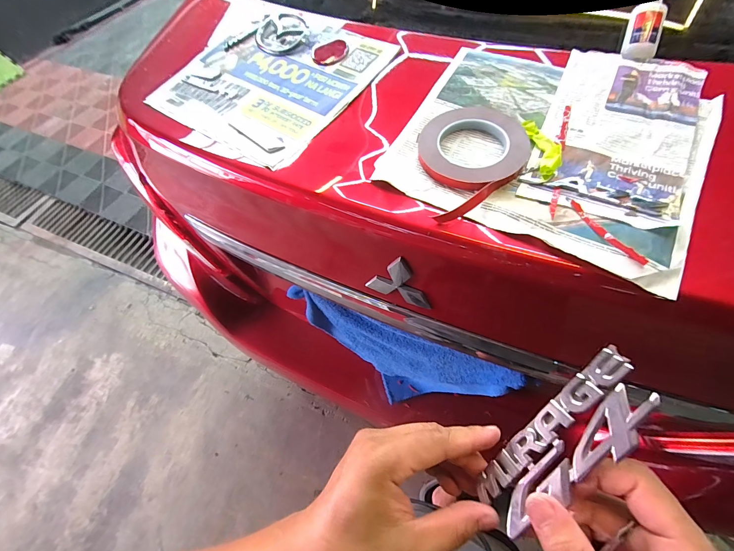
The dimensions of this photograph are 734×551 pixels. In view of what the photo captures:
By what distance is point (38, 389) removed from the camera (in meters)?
1.556

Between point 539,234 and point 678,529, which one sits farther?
point 539,234

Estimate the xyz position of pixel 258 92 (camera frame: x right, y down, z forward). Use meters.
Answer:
(-0.167, -0.282, 0.508)

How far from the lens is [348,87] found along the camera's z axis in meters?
0.477

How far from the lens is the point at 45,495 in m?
1.331

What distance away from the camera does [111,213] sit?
2.133m

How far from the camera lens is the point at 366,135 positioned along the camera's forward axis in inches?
16.75

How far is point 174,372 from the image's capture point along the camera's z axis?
1.504m

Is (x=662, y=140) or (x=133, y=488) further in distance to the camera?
(x=133, y=488)

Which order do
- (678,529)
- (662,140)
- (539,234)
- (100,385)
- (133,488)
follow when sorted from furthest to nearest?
(100,385) → (133,488) → (662,140) → (539,234) → (678,529)

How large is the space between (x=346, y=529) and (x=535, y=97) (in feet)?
1.642

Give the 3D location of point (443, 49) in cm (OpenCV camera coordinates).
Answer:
(11.3, -33.5, 48.3)

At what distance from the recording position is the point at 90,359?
5.145ft

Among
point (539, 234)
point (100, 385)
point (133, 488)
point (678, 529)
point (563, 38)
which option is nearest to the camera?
point (678, 529)

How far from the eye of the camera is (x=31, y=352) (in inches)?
67.33

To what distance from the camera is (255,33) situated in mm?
577

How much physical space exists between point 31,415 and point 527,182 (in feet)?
7.214

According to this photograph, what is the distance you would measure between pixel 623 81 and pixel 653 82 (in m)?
0.034

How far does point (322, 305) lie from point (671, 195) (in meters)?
0.515

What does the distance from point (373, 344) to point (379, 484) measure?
43.4 cm

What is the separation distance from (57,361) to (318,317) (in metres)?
1.838

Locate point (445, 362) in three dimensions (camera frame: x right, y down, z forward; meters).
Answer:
(0.140, 0.154, 0.576)

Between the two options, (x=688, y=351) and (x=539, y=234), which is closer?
(x=539, y=234)
